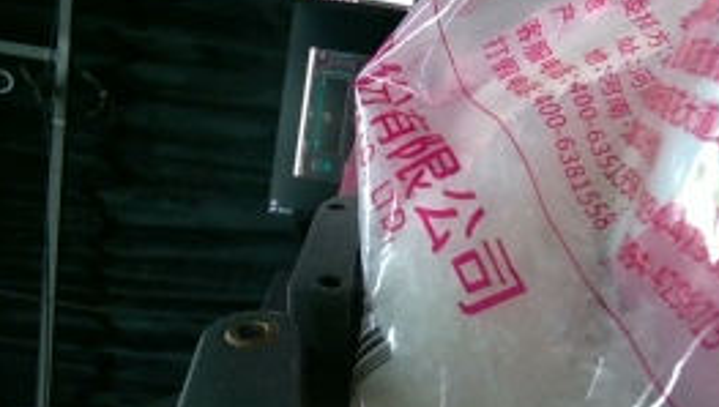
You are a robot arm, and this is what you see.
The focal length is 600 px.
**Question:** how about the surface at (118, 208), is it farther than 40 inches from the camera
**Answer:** yes

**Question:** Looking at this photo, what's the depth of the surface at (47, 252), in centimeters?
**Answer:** It's 263.2 centimeters away.

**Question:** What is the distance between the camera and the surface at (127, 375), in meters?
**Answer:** The camera is 2.618 meters from the surface at (127, 375).

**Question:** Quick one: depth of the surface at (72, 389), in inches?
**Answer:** Around 106.2 inches.

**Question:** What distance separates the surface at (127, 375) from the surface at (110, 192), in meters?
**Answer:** The distance is about 0.789 meters.

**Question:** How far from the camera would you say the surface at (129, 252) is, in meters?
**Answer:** Depth: 2.548 meters.

